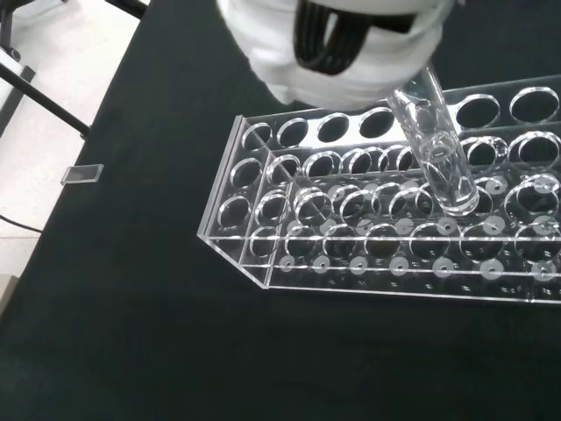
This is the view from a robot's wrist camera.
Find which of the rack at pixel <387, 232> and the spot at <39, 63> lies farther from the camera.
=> spot at <39, 63>
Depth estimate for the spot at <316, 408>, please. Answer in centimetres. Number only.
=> 28.3
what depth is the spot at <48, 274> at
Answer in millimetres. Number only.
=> 439
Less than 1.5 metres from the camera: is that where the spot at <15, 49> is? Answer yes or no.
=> No.
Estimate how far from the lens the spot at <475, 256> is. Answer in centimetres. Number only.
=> 27.5
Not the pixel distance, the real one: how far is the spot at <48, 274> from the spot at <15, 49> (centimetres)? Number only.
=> 264.8
